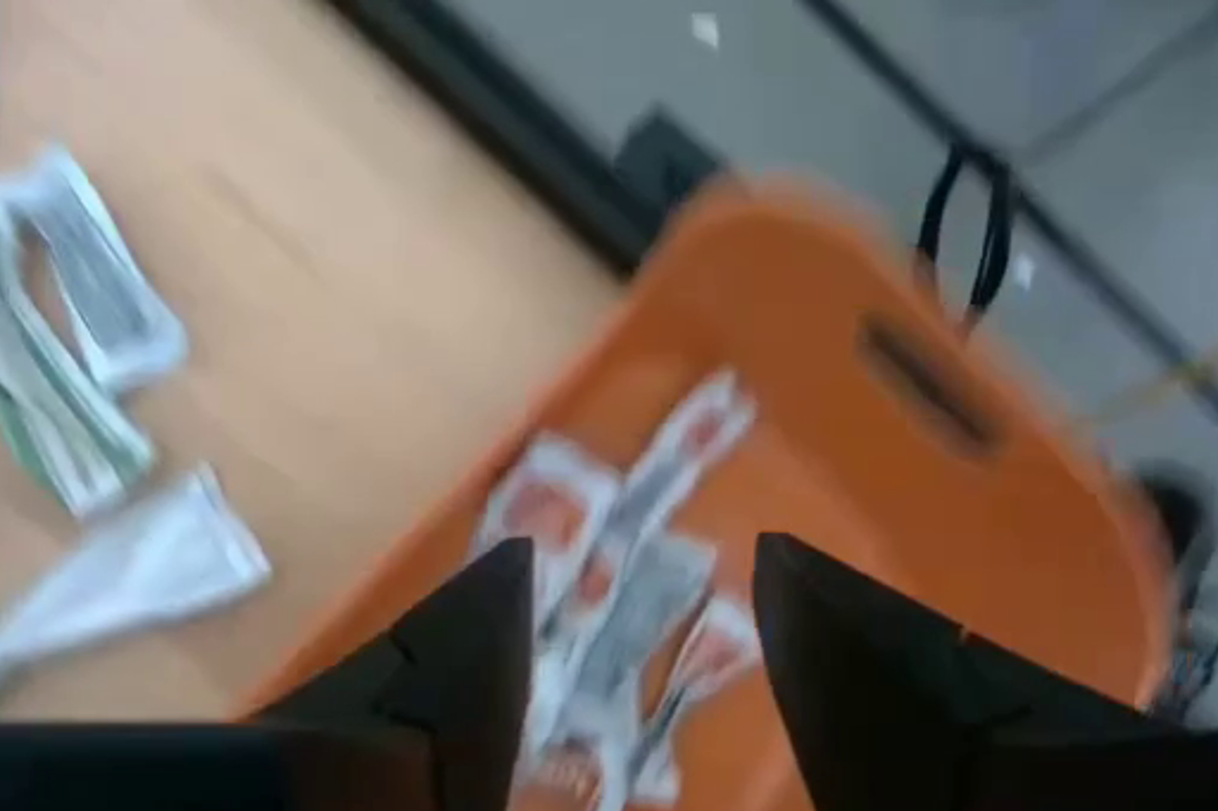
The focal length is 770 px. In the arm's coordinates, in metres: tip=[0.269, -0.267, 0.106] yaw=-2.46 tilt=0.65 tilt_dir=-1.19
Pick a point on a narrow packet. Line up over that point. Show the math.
Narrow packet: at (170, 560)
Where the gripper would land: (517, 596)
Offset right in the image ≈ -0.086 m
Offset up in the image ≈ 0.007 m
Image right, in the arm's axes = (cos(yaw), sin(yaw)) = (cos(-2.46), sin(-2.46)) = (-0.777, -0.630)
Image up, in the arm's axes = (-sin(yaw), cos(yaw)) = (0.630, -0.777)
Move = offset right · image right + offset up · image up = -0.086 · (-0.777, -0.630) + 0.007 · (0.630, -0.777) = (0.071, 0.049) m
Target = tip + move = (0.269, -0.267) + (0.071, 0.049) = (0.340, -0.218) m
Length of the move = √(0.071² + 0.049²) = 0.086 m
Lined up already (within 0.02 m)? 0.086 ≥ 0.02, so no
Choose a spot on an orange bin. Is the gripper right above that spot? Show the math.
Orange bin: at (900, 462)
Where the gripper would land: (517, 596)
Offset right in the image ≈ 0.098 m
Offset up in the image ≈ 0.035 m
Image right, in the arm's axes = (cos(yaw), sin(yaw)) = (cos(-2.46), sin(-2.46)) = (-0.777, -0.630)
Image up, in the arm's axes = (-sin(yaw), cos(yaw)) = (0.630, -0.777)
Move = offset right · image right + offset up · image up = 0.098 · (-0.777, -0.630) + 0.035 · (0.630, -0.777) = (-0.054, -0.089) m
Target = tip + move = (0.269, -0.267) + (-0.054, -0.089) = (0.215, -0.356) m
Length of the move = √((-0.054)² + (-0.089)²) = 0.104 m
Lined up (within 0.02 m)? 0.104 ≥ 0.02, so no
